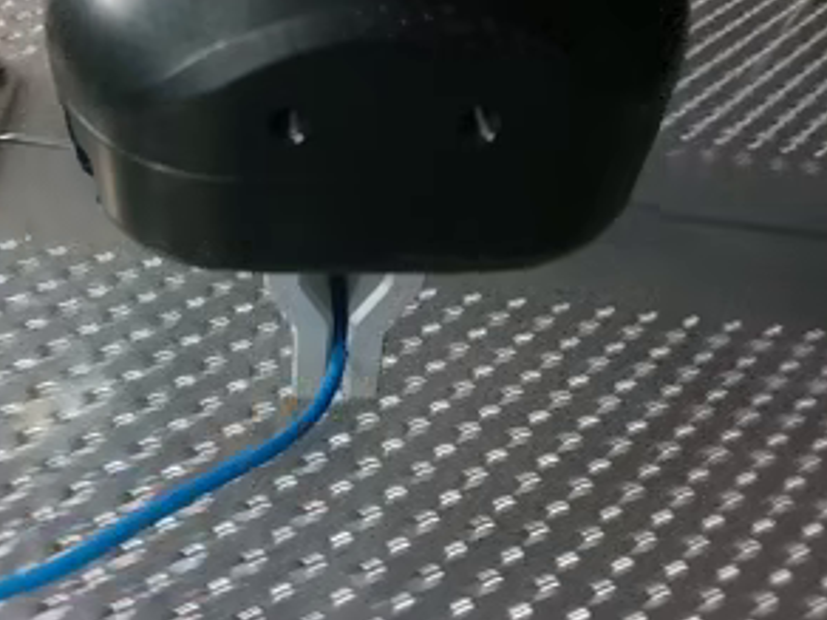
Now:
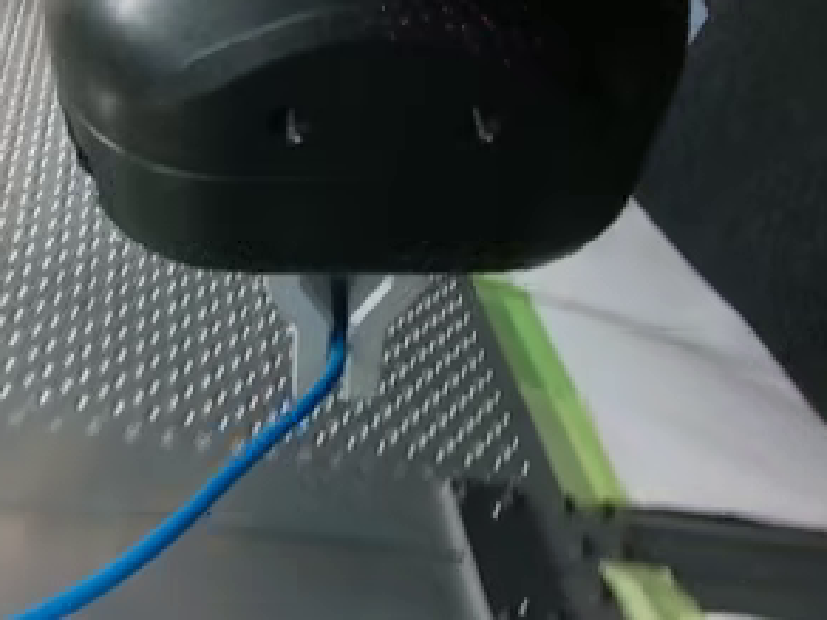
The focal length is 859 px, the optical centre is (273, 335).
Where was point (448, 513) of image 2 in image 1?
out of view
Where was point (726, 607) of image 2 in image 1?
out of view
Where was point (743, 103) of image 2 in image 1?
out of view
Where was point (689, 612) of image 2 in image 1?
out of view
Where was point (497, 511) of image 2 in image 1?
out of view
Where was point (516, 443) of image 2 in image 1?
out of view
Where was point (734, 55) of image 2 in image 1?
out of view
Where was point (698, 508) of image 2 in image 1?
out of view
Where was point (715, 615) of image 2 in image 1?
out of view
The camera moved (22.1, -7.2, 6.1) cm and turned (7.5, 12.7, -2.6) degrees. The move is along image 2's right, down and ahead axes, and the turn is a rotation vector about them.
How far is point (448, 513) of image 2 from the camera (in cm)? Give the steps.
Match in image 1: out of view, so can't triangulate
Estimated depth ≈ 49.4 cm
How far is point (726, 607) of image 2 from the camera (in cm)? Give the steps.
Match in image 1: out of view, so can't triangulate
Estimated depth ≈ 51.1 cm
